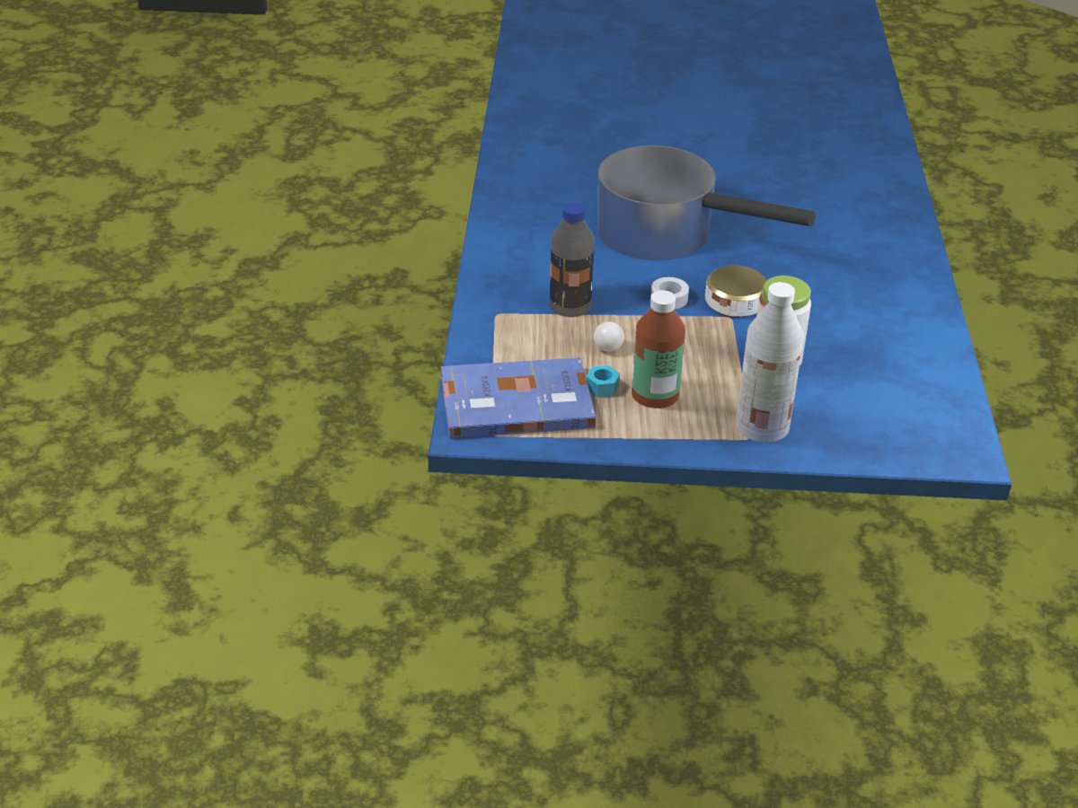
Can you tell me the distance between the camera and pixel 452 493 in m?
2.914

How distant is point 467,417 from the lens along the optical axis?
75.21 inches

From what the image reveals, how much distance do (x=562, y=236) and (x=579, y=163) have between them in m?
0.428

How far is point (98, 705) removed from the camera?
249.7 centimetres

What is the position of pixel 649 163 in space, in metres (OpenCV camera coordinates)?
(0.166, -0.361, 2.313)

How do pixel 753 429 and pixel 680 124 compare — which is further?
pixel 680 124

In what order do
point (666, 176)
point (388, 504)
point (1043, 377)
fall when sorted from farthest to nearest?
point (1043, 377) → point (388, 504) → point (666, 176)

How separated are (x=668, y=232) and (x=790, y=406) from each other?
413 mm

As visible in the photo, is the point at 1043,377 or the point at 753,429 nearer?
the point at 753,429

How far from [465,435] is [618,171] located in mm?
590

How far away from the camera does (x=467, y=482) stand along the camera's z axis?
293.9cm

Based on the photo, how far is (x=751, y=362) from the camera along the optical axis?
185.2 cm

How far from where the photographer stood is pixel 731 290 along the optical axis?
2108mm

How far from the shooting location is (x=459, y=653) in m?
2.599

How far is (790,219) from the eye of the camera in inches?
83.29

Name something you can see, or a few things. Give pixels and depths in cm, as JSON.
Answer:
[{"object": "pot", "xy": [667, 185], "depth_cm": 233.0}]

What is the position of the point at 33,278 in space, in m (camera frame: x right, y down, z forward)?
(-1.130, -0.280, 3.448)

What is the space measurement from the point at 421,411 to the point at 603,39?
824 millimetres
